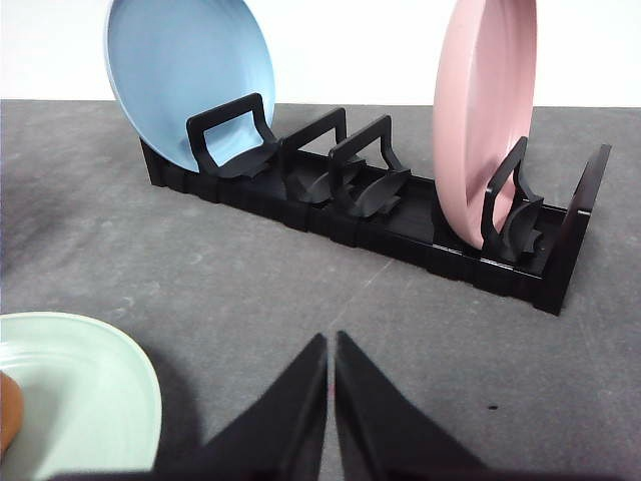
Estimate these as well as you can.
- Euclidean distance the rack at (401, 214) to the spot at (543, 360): 7.1 in
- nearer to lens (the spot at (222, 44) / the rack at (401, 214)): The rack at (401, 214)
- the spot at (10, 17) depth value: 27.3 in
